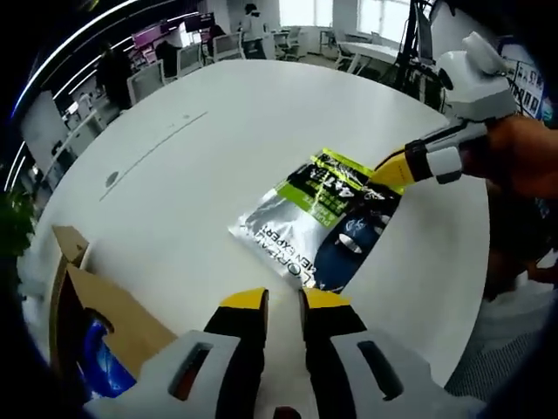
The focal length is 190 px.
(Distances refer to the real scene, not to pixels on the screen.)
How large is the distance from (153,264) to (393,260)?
0.248m

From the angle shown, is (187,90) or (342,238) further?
(187,90)

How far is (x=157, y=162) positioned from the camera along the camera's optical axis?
248 mm

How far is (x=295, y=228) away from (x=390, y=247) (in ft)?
0.316

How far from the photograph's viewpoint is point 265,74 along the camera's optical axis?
0.447m

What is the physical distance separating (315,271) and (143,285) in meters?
0.183

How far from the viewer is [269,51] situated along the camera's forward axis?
2.684 meters

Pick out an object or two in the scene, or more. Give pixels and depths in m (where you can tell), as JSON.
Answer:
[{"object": "cardboard box", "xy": [96, 319]}, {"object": "foil pouch", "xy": [318, 218], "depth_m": 0.177}]

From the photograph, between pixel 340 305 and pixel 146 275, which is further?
pixel 146 275

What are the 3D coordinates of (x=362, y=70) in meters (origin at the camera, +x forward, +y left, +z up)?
(1.493, -0.849, 1.527)

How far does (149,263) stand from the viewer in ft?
0.516

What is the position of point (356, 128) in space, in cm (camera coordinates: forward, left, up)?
(26.2, -11.3, 12.7)

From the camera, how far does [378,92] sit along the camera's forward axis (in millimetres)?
364

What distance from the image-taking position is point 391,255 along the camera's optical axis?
152 mm

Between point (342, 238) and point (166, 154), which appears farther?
point (166, 154)

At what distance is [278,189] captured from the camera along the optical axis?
0.655 feet

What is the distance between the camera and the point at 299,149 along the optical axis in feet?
0.772

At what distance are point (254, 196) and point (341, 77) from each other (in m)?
0.474
